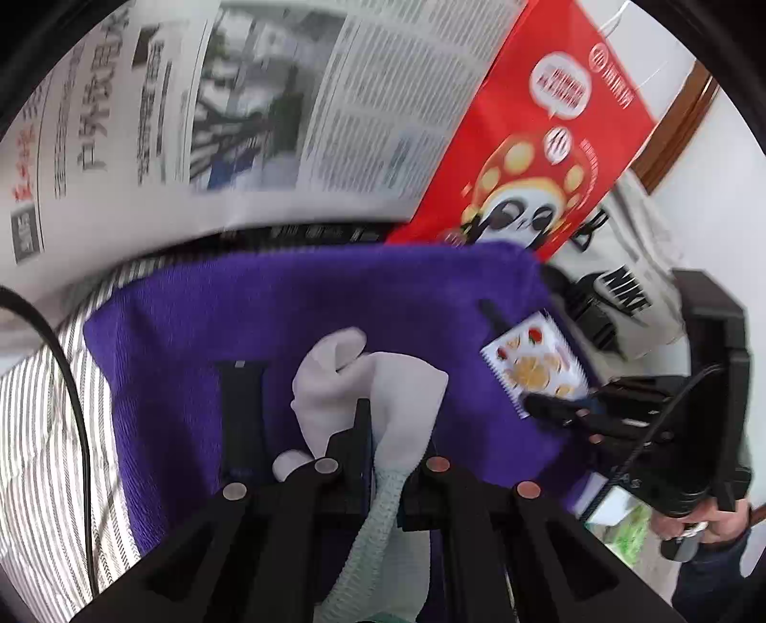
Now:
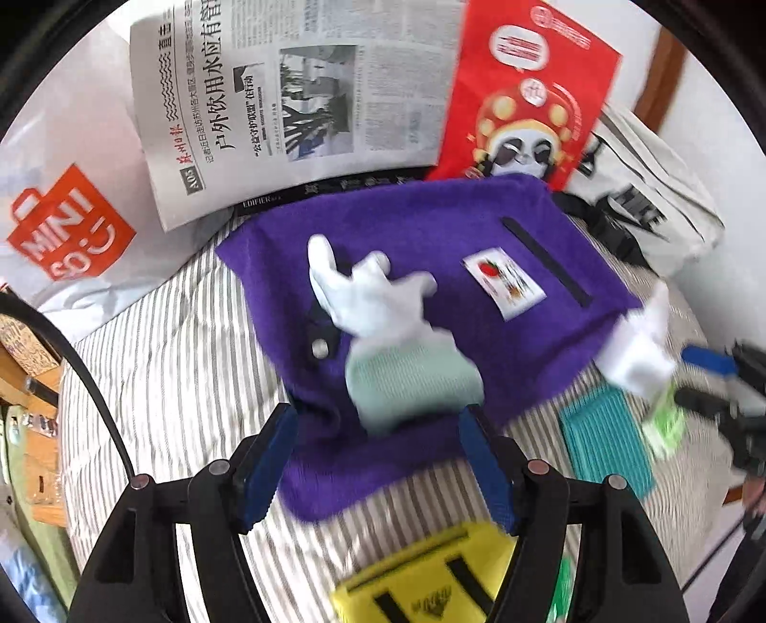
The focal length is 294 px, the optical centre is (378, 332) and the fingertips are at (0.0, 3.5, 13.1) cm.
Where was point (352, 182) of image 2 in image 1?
[287, 233]
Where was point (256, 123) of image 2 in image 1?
[151, 126]
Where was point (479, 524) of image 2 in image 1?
out of view
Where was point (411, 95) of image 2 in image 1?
[405, 113]
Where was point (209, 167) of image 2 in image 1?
[57, 208]
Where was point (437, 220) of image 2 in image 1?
[400, 299]
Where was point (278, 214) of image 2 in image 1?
[170, 283]
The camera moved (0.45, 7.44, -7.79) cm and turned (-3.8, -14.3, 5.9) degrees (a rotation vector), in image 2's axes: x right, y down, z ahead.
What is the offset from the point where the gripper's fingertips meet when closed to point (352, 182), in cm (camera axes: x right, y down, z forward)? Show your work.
Match in image 1: (287, 233)
Lens distortion: too large to triangulate
Estimated depth ≈ 27.8 cm
Right of the camera ≈ -2.7 cm
Down from the camera ≈ -15.7 cm
Offset = (right, down, depth) - fingertips = (-2.7, -15.7, 27.8) - (0.0, 3.5, 13.1) = (-2.7, -19.2, 14.7) cm
Between the fingers? no
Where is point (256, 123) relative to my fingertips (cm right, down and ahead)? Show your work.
Match in image 1: (151, 126)
Lens distortion: too large to triangulate
Estimated depth ≈ 17.2 cm
Right of the camera ≈ -9.5 cm
Down from the camera ≈ -16.3 cm
Offset = (right, down, depth) - fingertips = (-9.5, -16.3, 17.2) - (0.0, 3.5, 13.1) = (-9.5, -19.8, 4.1) cm
Between the fingers? no
